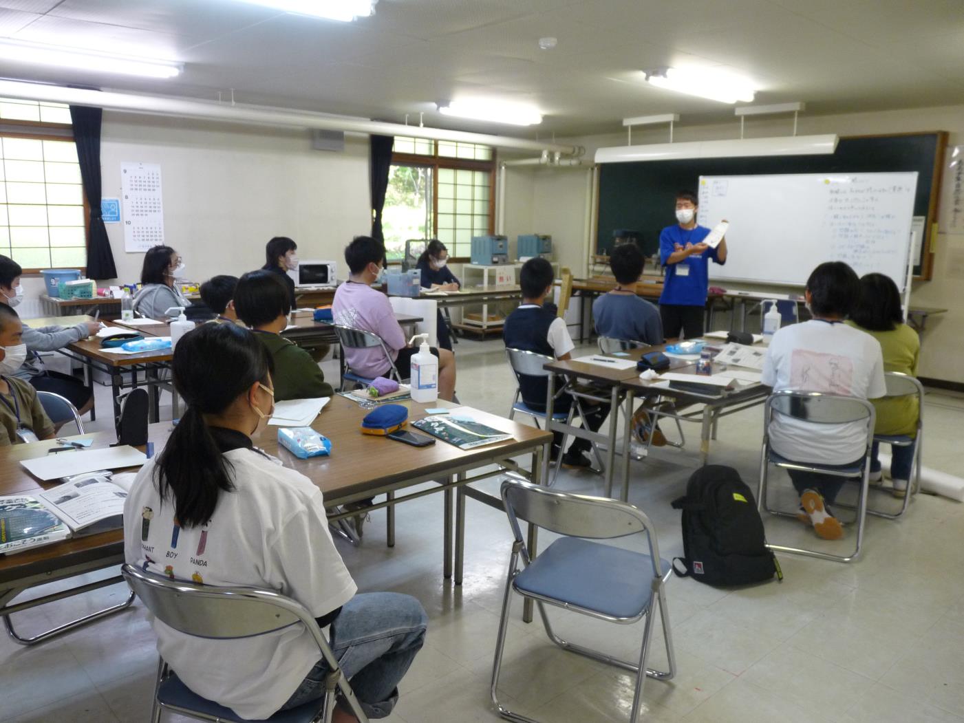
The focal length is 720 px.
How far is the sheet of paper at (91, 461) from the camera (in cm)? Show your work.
Edges: (26, 470), (143, 452)
Actual size ≈ 30.4 cm
Size in the image = √((143 - 26)² + (470 - 452)²) = 118 px
Distance from the camera = focal length × actual size / size in the image = 720 × 30.4 / 118 = 185.5 cm
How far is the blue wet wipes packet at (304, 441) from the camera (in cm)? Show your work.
Edges: (279, 443), (331, 441)
Actual size ≈ 14.7 cm
Size in the image = √((331 - 279)² + (443 - 441)²) = 52 px
Distance from the camera = focal length × actual size / size in the image = 720 × 14.7 / 52 = 203.5 cm
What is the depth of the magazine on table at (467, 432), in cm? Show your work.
Edges: (412, 425), (511, 437)
Actual size ≈ 31.0 cm
Size in the image = √((511 - 412)² + (437 - 425)²) = 100 px
Distance from the camera = focal length × actual size / size in the image = 720 × 31.0 / 100 = 223.2 cm
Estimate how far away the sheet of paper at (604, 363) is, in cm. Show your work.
Edges: (576, 357), (635, 368)
Actual size ≈ 29.4 cm
Size in the image = √((635 - 576)² + (368 - 357)²) = 60 px
Distance from the camera = focal length × actual size / size in the image = 720 × 29.4 / 60 = 352.8 cm
